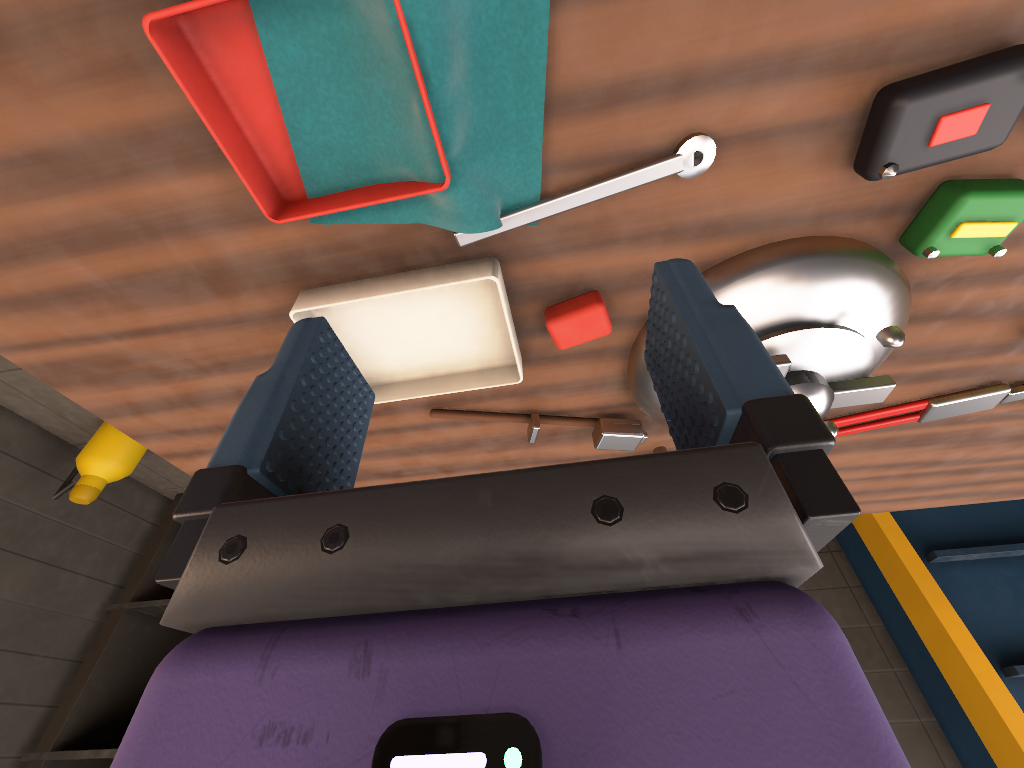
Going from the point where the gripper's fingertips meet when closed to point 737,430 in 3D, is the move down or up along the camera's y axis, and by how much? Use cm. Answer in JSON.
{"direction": "down", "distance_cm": 2.4}

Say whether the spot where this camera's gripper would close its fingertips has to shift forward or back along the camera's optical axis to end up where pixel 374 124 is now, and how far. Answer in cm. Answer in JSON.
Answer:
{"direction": "forward", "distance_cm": 12.9}

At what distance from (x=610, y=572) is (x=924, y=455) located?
0.820 metres

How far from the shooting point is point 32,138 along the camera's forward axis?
26.9 centimetres

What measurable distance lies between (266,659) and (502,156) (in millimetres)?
294

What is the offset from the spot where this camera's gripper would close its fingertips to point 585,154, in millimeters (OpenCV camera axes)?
(56, -145, 155)

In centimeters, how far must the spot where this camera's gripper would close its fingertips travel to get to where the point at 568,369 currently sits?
32.5

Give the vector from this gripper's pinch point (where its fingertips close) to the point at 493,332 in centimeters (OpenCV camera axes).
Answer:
(-1.3, -3.6, 27.0)

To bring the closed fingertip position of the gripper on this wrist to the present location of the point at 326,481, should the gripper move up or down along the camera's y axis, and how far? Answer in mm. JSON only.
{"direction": "down", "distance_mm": 41}

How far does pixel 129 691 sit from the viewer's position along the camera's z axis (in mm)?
1800

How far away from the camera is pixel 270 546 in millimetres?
67

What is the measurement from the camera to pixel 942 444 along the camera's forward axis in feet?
1.929

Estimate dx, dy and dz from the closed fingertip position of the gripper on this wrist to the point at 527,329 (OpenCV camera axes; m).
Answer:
(0.021, -0.039, 0.274)

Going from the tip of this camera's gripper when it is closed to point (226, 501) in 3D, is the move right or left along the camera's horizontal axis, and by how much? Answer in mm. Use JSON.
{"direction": "left", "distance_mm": 51}

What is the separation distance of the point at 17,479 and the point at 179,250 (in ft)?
7.277

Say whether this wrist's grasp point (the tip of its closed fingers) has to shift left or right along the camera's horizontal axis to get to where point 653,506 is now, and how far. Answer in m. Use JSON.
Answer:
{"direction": "right", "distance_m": 0.026}

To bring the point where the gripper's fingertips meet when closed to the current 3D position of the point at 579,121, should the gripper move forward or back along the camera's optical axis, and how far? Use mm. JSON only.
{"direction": "forward", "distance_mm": 140}

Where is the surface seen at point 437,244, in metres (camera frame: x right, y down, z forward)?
(-0.060, -0.113, 0.333)

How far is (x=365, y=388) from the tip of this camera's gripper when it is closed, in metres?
0.049

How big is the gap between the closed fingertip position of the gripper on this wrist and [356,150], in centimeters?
22.3
